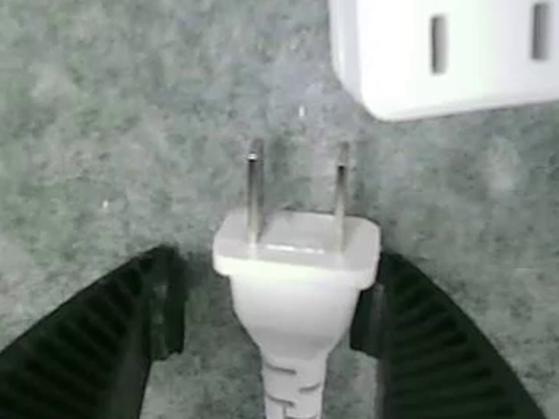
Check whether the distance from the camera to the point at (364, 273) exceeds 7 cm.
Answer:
yes
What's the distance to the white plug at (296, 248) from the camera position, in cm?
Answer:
11.4 cm
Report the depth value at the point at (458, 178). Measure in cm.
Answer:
11.8 cm
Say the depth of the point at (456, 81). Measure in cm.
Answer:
9.1 cm
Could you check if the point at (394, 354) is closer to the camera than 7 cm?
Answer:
no
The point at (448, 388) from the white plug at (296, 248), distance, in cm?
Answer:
3.1 cm
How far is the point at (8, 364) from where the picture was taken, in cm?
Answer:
9.6 cm
